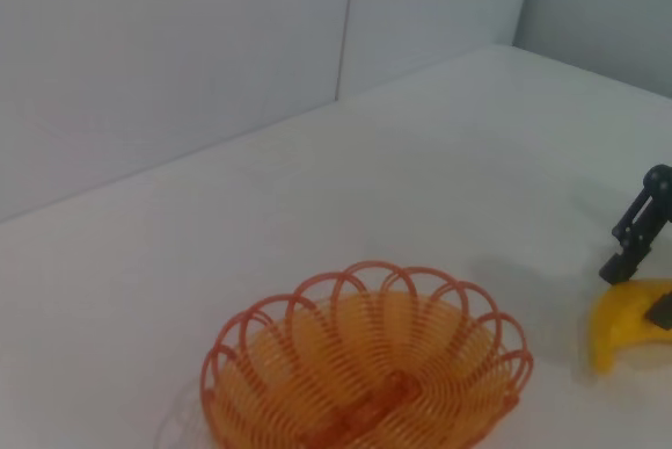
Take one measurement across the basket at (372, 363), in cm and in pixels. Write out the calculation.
Actual size: about 15.7 cm
Edge pixels: (209, 355), (530, 355)
Apparent size = 530 - 209 = 321 px
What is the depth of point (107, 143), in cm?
52.8
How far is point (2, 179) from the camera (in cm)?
47.6
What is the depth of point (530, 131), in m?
0.711
